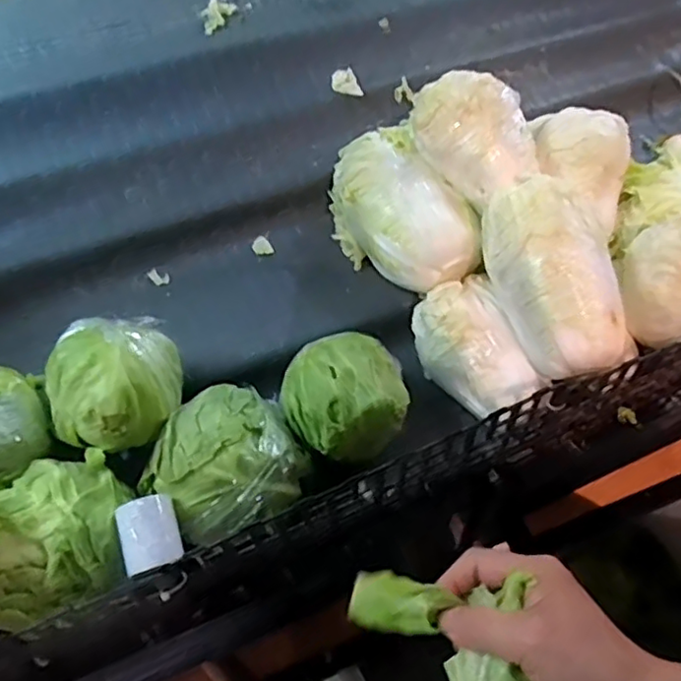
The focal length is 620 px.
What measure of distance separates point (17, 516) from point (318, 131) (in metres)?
0.522

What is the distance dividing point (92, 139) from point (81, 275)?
0.156 meters

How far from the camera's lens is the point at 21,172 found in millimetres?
678

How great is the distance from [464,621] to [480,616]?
1.0 cm

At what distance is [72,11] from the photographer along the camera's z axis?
809mm

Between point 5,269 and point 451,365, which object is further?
point 5,269

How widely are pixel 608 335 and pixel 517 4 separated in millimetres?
524

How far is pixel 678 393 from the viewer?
0.668 metres

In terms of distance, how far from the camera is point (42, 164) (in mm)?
680

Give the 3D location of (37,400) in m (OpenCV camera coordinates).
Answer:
(-0.259, 0.051, 0.533)

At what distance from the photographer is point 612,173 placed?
631 millimetres

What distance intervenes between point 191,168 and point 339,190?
0.179m

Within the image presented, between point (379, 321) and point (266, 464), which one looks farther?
point (379, 321)

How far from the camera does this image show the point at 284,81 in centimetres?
74.9

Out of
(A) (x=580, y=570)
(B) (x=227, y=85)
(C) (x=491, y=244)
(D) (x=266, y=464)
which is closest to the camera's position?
(D) (x=266, y=464)

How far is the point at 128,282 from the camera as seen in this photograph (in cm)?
68.7

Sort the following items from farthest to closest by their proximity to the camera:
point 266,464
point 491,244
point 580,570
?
1. point 580,570
2. point 491,244
3. point 266,464

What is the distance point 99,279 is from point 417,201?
1.158 ft

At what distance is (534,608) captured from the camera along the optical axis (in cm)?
31.8

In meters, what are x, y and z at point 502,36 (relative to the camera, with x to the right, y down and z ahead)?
(0.210, -0.393, 0.806)

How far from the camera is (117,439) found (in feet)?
1.651

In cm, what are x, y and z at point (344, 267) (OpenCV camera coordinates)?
(0.5, -8.3, 70.7)

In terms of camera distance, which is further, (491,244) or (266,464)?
(491,244)
